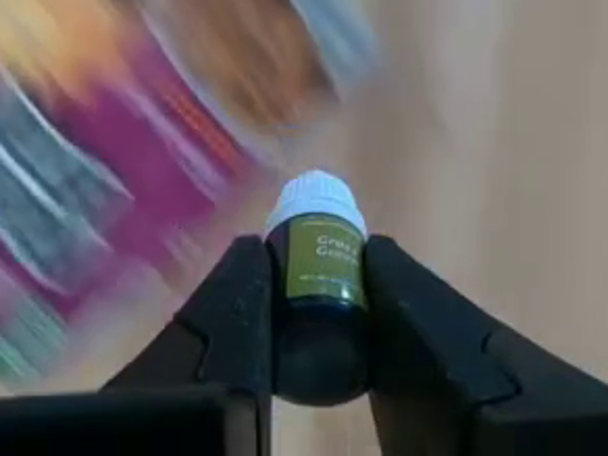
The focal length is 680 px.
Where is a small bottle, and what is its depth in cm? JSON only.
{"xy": [315, 221], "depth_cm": 10.4}
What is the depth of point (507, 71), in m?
0.214
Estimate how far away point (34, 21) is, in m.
0.150
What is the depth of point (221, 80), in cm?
15.5
